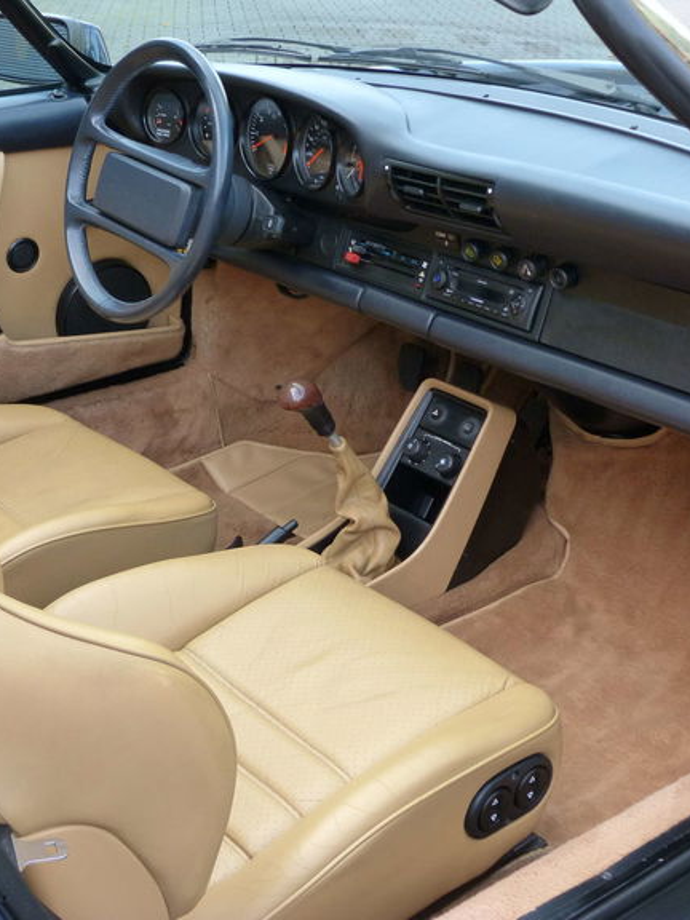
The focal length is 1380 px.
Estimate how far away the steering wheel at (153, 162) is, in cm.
190.4
